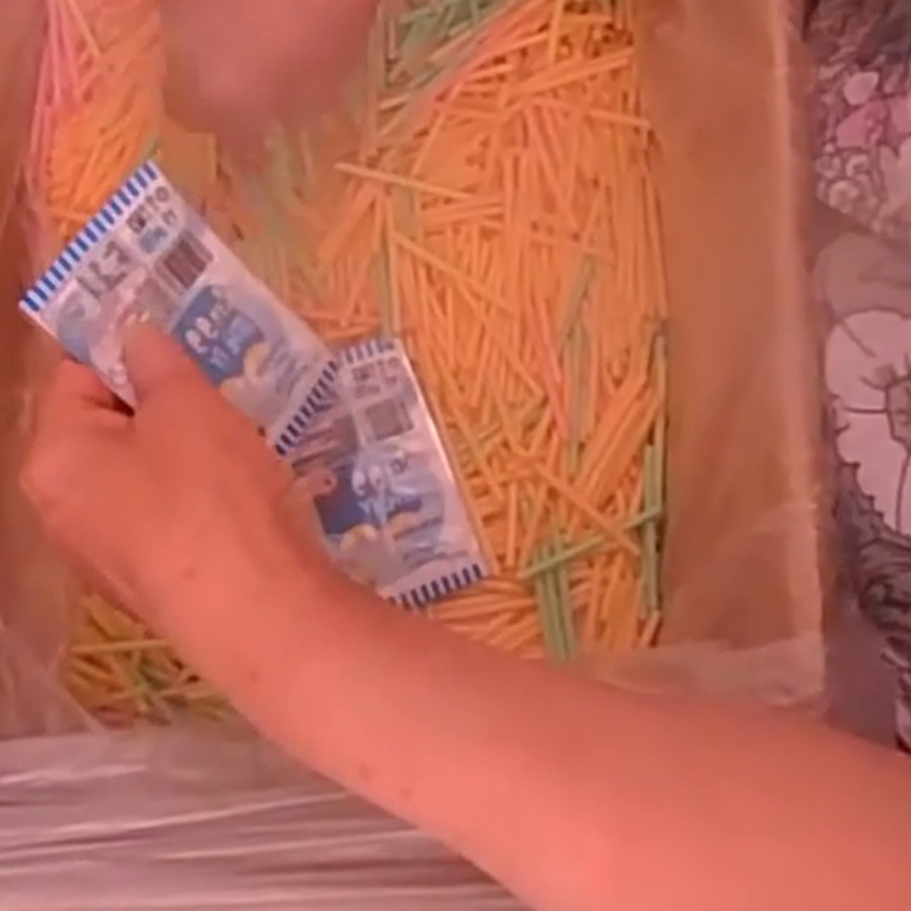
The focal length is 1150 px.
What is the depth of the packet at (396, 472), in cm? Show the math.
Edges: (331, 356), (446, 599)
Actual size ≈ 10.6 cm
Size in the image = √((446 − 331)² + (599 − 356)²) = 269 px
Depth = focal length × actual size / size in the image = 1150 × 10.6 / 269 = 45.3 cm
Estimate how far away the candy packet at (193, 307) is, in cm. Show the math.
Edges: (81, 229), (296, 445)
Actual size ≈ 10.2 cm
Size in the image = √((296 − 81)² + (445 − 229)²) = 305 px
Depth = focal length × actual size / size in the image = 1150 × 10.2 / 305 = 38.5 cm
